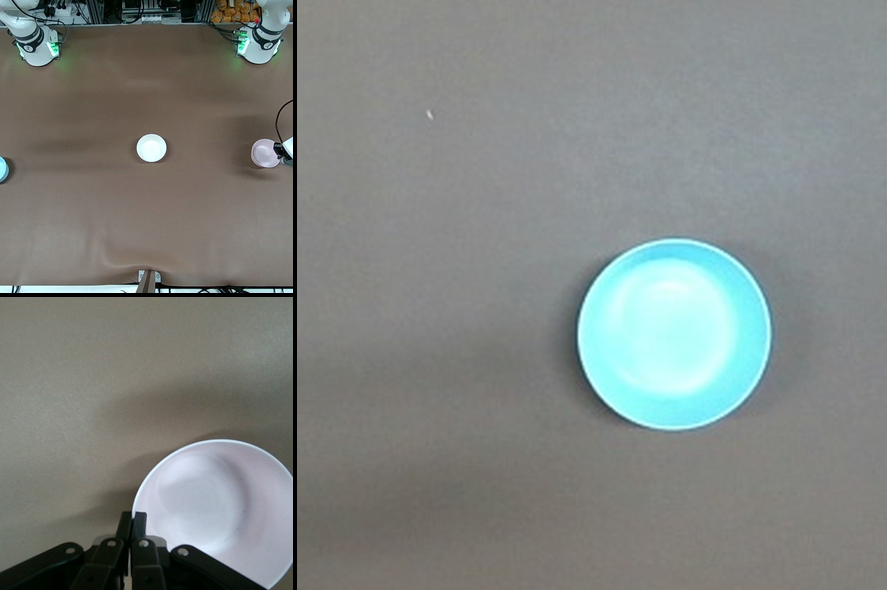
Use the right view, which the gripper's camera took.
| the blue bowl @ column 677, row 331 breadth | 12.4 cm |
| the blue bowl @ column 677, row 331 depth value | 59.5 cm |
